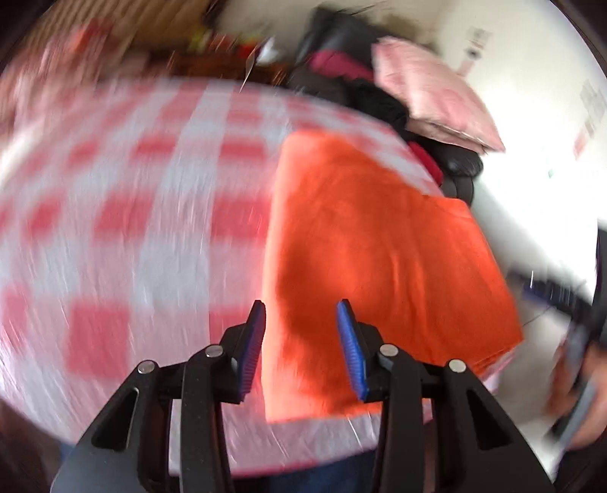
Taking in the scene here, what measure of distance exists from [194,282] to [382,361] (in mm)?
133

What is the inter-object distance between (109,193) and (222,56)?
40.57 inches

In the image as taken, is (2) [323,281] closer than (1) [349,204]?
Yes

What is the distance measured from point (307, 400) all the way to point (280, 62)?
1285mm

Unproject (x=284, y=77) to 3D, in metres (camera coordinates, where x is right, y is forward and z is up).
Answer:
(-0.083, 0.863, 0.786)

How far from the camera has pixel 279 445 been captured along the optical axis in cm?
10.5

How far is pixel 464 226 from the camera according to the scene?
24.8 centimetres

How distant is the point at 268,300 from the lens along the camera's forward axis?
0.15m

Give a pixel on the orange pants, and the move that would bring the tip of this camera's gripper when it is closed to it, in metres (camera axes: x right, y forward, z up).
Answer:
(383, 250), offset (0.068, 0.058, 0.034)

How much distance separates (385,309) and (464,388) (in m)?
0.11

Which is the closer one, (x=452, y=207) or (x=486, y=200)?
(x=452, y=207)

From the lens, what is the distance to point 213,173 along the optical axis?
223 millimetres

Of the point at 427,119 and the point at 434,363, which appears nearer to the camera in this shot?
the point at 434,363

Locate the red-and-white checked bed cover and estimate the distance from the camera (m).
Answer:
[144,235], 0.158 m

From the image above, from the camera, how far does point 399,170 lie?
368 millimetres

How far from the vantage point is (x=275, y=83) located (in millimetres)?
884

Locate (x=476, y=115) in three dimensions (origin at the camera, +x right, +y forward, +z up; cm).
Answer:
(68.9, 62.3, 53.4)

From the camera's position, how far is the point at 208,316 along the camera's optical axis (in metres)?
0.14

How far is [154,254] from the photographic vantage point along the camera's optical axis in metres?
0.15
